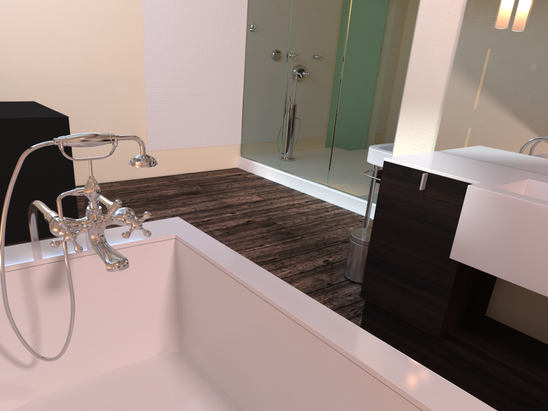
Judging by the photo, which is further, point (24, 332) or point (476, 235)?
point (476, 235)

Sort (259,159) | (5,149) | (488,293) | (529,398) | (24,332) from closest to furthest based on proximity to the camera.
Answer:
(24,332) → (529,398) → (488,293) → (5,149) → (259,159)

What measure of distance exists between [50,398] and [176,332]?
41 cm

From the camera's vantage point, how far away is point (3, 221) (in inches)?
41.0

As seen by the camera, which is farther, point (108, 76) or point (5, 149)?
point (108, 76)

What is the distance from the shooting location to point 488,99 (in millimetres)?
1891

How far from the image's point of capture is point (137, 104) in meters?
4.27

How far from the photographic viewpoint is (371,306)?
215cm

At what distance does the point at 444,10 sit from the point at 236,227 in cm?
199

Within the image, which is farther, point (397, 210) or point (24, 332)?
point (397, 210)

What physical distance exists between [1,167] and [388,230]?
87.9 inches

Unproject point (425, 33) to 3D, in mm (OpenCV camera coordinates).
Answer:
(664, -834, 2076)

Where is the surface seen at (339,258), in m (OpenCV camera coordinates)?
(0.42, 0.22, 3.05)

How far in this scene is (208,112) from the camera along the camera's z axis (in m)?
4.75

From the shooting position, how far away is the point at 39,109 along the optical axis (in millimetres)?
3073

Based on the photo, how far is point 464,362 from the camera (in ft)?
6.01

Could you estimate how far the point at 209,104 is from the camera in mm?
4727

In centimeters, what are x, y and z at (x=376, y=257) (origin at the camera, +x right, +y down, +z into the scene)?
(44, 14, 203)

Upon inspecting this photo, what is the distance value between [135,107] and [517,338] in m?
3.58

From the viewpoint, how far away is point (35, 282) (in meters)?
1.28

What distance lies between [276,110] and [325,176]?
0.87m

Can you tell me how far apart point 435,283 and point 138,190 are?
3006 mm

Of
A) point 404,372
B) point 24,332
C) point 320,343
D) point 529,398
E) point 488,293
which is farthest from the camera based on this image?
point 488,293
